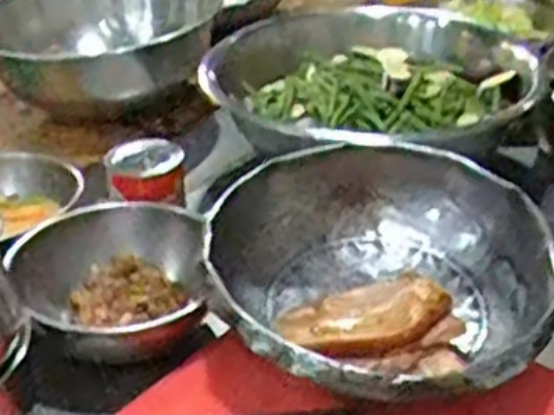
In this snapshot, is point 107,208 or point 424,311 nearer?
point 424,311

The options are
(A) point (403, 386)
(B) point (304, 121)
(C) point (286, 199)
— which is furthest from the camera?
(B) point (304, 121)

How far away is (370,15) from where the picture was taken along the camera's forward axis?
107.4cm

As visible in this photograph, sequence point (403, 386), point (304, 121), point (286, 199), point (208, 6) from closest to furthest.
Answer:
point (403, 386), point (286, 199), point (304, 121), point (208, 6)

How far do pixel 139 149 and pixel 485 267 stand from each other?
0.337 metres

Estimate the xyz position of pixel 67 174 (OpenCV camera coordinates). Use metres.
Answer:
(-0.221, -0.035, 0.980)

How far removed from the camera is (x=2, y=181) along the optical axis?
0.984 meters

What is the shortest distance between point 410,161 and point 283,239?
0.139m

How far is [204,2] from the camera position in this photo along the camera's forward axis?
123.4 cm

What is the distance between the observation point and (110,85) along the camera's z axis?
1170 millimetres

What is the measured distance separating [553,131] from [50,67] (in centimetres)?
63.6

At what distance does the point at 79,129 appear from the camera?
122.0 cm

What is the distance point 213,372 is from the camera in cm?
73.9

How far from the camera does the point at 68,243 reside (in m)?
0.881

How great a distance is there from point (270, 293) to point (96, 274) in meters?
0.175

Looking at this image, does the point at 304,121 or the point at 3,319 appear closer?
the point at 3,319

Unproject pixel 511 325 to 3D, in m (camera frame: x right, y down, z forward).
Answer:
(0.194, 0.098, 0.750)

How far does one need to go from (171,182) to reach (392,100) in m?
0.237

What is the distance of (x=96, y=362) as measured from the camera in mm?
738

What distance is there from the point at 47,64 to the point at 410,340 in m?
0.685

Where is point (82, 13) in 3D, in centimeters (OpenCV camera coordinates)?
(-27.3, -27.4, 130.7)

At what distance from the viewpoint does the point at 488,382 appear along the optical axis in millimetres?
626

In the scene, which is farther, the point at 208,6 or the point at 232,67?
the point at 208,6
